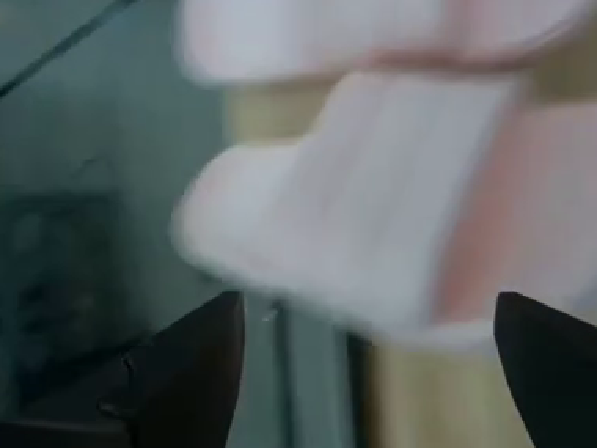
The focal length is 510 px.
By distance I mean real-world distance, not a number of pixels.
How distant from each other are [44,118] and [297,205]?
3.439 metres

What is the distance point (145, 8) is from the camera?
2384 millimetres

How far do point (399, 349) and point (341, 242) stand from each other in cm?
25.1

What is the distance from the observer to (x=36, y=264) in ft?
8.682

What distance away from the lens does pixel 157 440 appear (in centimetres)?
6.5

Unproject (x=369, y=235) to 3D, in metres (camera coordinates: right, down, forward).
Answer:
(0.028, 0.004, 0.197)

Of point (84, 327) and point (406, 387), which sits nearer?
point (406, 387)

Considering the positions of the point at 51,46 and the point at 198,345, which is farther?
the point at 51,46

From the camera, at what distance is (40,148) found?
330.9 cm

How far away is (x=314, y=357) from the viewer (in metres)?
1.667

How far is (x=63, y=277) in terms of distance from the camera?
106.98 inches

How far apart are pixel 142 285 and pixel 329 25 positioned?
7.829 feet

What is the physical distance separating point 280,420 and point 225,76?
167.6 centimetres

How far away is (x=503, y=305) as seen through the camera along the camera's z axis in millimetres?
101

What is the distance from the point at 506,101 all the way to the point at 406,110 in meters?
0.037

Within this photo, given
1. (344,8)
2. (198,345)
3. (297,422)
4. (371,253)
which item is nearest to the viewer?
(198,345)

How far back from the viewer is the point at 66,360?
7.085 feet

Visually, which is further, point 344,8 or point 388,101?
point 344,8

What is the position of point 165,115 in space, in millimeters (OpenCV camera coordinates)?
(-582, -479, 2288)

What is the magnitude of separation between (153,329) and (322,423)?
1086mm

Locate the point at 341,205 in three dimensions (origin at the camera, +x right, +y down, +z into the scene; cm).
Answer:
(1.9, -0.8, 21.4)

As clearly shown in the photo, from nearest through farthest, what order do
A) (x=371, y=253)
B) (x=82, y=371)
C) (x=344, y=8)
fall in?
1. (x=371, y=253)
2. (x=344, y=8)
3. (x=82, y=371)

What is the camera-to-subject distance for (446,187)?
176 mm
